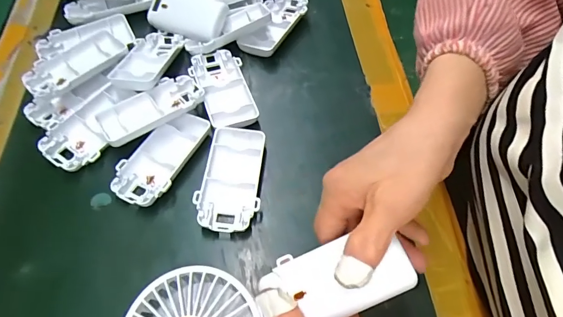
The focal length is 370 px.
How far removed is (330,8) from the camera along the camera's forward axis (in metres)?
0.440

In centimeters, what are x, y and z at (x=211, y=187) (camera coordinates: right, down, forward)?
(-5.7, 2.4, 30.3)

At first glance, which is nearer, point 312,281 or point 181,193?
point 312,281

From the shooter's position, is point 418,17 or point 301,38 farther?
point 301,38

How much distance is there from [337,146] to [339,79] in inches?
3.22

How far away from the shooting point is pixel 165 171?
1.036 ft

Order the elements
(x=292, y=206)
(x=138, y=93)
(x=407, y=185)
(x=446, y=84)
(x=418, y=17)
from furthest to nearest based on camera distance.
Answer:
(x=138, y=93), (x=292, y=206), (x=418, y=17), (x=446, y=84), (x=407, y=185)

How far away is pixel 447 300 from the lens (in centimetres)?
27.0

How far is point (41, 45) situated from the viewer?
1.265 feet

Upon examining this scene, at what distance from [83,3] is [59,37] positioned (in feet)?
0.198

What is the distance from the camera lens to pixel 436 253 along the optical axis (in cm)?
28.3

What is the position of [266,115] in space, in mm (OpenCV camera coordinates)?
(-14, -41, 352)

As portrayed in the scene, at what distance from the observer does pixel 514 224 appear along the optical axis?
0.208 m

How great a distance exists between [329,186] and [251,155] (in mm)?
109

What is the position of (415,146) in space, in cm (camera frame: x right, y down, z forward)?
(7.5, -0.7, 20.8)

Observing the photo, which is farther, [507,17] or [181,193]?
[181,193]

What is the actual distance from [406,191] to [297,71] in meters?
0.220

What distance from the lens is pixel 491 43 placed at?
0.240 meters

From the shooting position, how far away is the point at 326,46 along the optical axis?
1.341 ft

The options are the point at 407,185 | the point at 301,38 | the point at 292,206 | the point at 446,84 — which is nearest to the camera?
the point at 407,185

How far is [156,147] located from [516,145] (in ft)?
0.891

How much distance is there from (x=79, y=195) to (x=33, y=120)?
0.297 feet

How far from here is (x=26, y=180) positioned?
1.049 ft
